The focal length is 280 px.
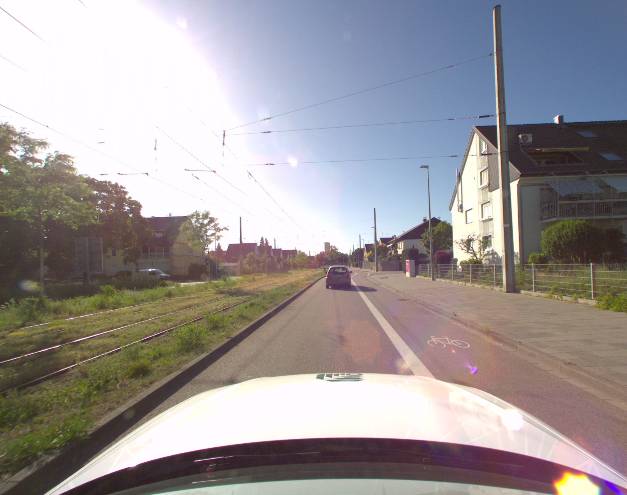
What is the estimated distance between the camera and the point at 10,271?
1075 inches

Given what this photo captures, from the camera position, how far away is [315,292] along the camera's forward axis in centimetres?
1673

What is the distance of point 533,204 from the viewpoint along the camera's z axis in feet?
61.2

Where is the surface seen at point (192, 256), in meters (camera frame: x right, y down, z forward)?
(-22.52, 1.92, 55.64)

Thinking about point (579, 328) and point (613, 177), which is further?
point (613, 177)

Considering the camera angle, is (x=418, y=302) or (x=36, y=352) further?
(x=418, y=302)

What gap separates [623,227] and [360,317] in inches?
888

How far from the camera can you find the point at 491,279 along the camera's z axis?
14.4 metres

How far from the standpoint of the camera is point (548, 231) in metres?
15.5

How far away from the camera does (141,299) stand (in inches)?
562

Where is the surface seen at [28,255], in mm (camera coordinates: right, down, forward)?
(-23959, 746, 26195)

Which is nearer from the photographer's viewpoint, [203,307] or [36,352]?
[36,352]

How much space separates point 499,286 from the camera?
12.3m

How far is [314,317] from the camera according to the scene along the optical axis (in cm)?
854

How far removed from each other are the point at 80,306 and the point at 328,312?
409 inches

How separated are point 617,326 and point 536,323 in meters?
1.37

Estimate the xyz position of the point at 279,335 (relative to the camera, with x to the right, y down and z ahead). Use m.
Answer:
(-0.74, 1.97, 6.39)

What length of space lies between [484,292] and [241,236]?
49.8 meters

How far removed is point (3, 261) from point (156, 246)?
27314 mm

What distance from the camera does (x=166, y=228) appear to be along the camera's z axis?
53668 mm

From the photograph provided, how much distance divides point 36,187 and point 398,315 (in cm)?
1273

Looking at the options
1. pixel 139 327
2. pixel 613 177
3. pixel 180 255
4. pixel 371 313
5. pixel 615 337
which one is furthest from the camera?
pixel 180 255

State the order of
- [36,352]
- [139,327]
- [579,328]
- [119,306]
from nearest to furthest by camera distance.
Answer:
[579,328], [36,352], [139,327], [119,306]
